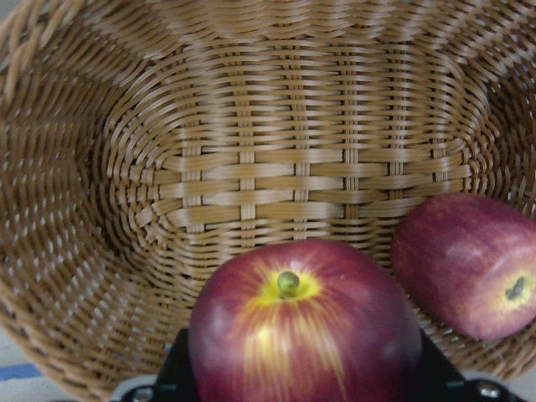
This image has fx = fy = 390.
Does the apple seen at x=300, y=320 lie closer than 4.2 in to the tips of the claw?

Yes

